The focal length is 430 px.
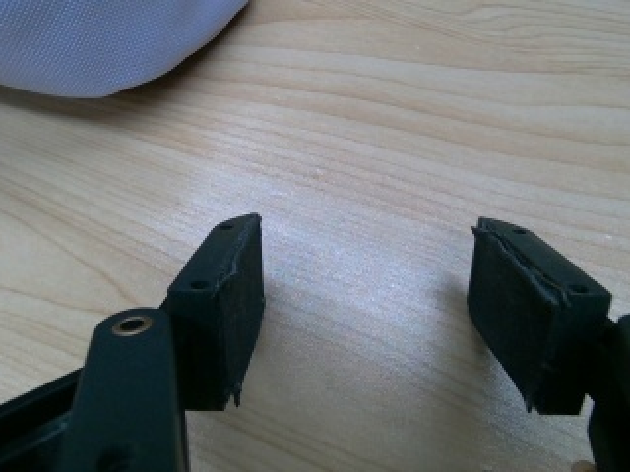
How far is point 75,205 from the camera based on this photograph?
0.409 ft

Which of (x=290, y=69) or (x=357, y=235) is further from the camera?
(x=290, y=69)

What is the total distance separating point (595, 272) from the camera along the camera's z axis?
0.358 ft

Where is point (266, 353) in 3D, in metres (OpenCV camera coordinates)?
(-0.011, 0.028, 0.102)

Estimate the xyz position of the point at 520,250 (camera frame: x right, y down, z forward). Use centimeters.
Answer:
(3.7, 0.3, 7.5)

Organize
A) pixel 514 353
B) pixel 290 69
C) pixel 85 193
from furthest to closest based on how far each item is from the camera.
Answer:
pixel 290 69 > pixel 85 193 > pixel 514 353

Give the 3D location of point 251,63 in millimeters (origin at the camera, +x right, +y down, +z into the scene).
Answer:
(-23, -61, 153)

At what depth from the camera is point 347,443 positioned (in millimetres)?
92

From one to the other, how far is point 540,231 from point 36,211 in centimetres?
14.2

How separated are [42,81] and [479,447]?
0.484 ft

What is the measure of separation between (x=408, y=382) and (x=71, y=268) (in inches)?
3.56

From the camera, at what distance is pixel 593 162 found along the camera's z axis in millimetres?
127

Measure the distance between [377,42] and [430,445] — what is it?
0.134 m

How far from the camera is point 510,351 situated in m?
0.076

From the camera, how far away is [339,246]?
0.115 meters

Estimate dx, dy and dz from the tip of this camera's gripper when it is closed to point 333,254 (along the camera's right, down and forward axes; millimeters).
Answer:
(-8, -1, 2)

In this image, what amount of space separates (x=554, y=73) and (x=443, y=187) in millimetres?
67

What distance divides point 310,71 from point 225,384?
0.115 meters

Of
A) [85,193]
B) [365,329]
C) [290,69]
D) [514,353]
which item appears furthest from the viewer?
[290,69]

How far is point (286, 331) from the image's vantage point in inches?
4.11

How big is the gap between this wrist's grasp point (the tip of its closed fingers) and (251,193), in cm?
3.9

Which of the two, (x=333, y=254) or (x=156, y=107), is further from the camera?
(x=156, y=107)

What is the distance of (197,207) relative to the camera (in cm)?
12.3

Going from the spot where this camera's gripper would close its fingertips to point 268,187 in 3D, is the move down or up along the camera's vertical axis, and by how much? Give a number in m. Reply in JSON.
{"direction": "up", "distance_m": 0.020}

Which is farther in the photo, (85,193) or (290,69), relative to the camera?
(290,69)

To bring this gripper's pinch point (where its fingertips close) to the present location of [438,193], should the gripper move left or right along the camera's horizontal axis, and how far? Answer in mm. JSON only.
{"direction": "right", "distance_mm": 22}

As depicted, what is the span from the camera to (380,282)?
0.110 m
